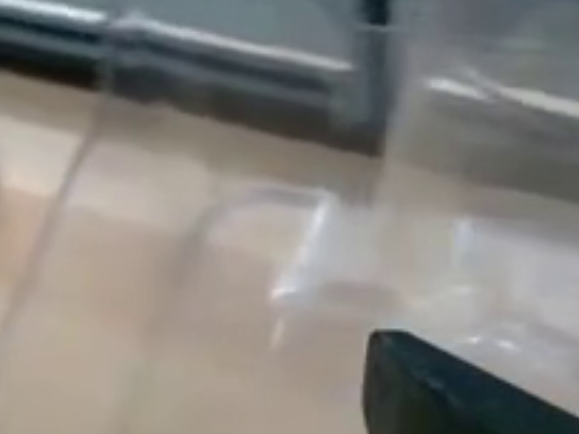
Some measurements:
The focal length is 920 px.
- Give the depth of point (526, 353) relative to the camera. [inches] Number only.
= 11.4
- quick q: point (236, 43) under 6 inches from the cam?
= No
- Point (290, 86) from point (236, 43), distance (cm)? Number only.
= 2.9
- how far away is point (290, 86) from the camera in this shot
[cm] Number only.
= 34.2
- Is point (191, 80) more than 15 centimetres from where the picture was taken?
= Yes
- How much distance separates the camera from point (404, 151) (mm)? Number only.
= 334
